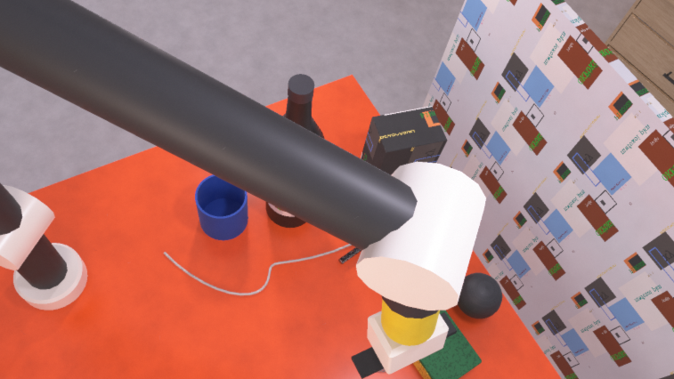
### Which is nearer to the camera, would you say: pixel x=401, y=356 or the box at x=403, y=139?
Pixel x=401, y=356, I think.

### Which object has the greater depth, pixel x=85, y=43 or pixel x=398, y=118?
pixel x=398, y=118

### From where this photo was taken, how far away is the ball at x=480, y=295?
I'd say 32.4 inches.

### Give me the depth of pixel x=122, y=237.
Looks like 34.4 inches.

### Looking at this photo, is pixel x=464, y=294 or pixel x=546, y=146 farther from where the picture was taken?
Probably pixel x=546, y=146.

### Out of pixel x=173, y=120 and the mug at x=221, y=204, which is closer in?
Pixel x=173, y=120 is closer.

